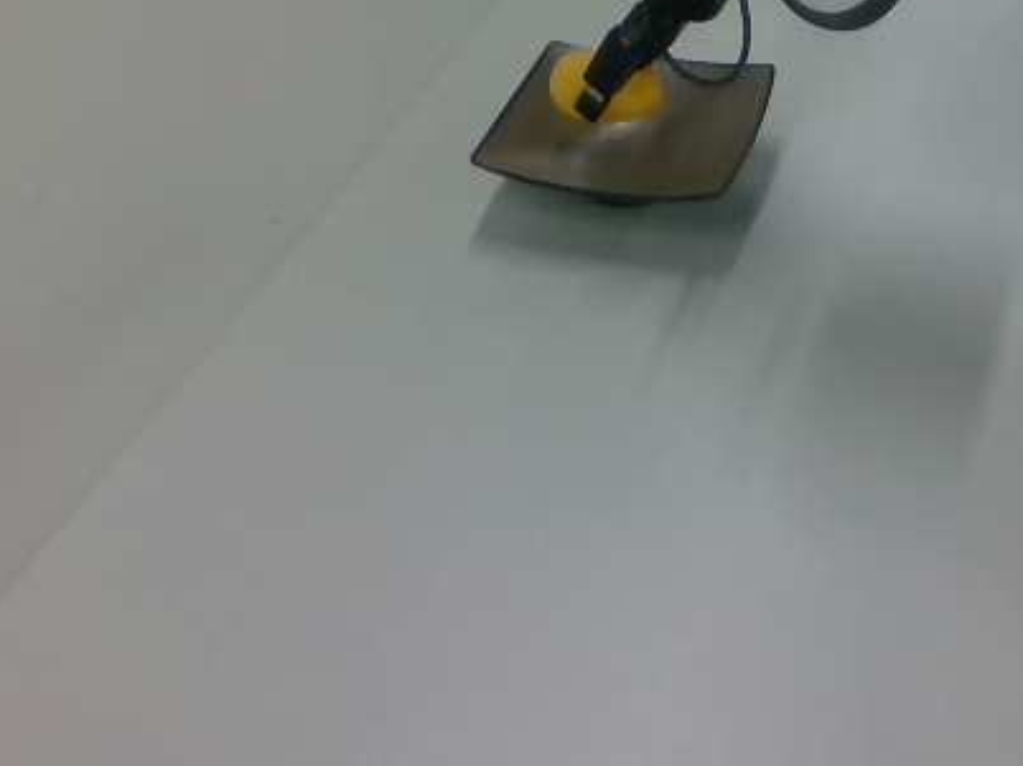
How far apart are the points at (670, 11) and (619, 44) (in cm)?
4.5
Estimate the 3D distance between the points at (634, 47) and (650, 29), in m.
0.025
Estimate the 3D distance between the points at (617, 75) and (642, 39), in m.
0.034
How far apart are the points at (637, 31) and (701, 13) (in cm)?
4.9
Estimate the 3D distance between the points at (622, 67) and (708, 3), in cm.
7.9
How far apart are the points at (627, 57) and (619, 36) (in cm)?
1.6
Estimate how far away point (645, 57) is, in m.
1.189
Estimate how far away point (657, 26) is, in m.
1.163
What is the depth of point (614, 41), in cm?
115.0
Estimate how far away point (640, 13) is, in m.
1.163
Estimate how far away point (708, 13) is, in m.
1.159
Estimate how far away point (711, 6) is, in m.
1.151
